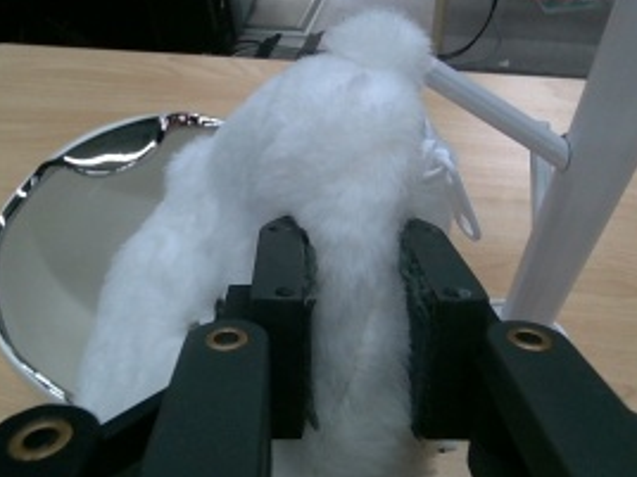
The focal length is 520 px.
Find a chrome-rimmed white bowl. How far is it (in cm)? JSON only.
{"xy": [86, 198], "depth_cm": 23.0}
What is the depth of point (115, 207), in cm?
24.4
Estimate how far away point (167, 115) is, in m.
0.21
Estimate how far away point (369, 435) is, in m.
0.08
